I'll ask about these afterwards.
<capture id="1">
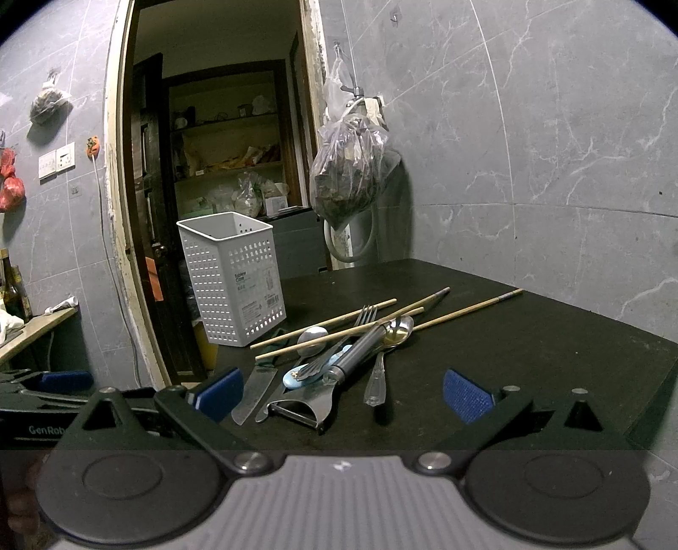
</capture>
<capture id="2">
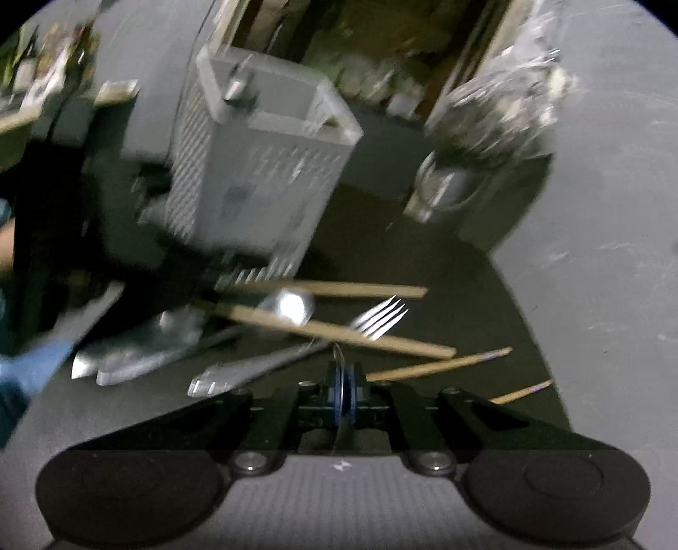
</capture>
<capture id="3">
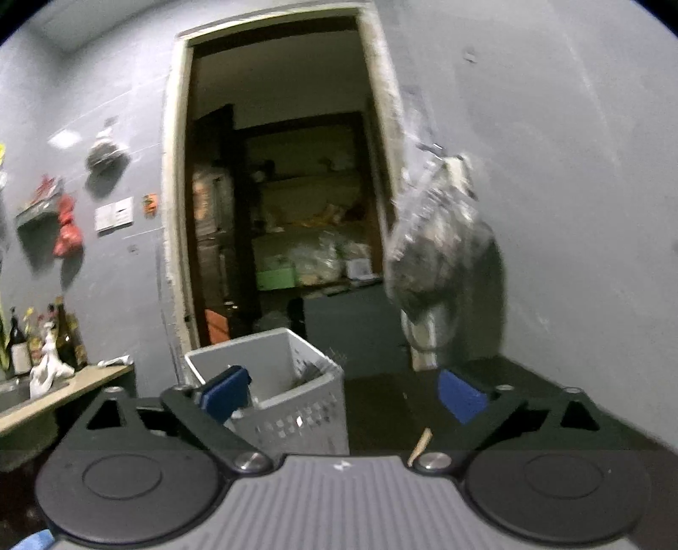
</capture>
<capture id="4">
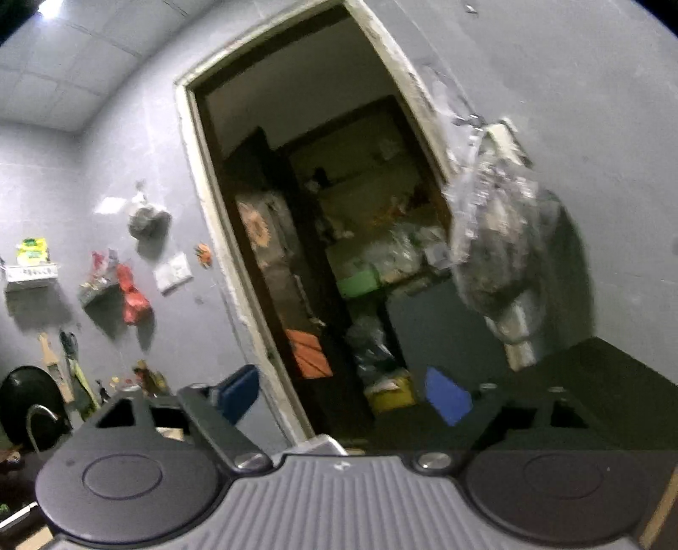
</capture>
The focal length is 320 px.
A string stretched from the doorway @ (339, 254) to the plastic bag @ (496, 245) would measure 1.638 m.
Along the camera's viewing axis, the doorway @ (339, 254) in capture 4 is 2.076 m out.
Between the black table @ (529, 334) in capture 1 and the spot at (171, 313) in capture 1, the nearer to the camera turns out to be the black table @ (529, 334) in capture 1.
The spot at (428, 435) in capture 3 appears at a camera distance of 0.368 m.
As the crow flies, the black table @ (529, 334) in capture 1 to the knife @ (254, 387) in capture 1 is 0.304 m.
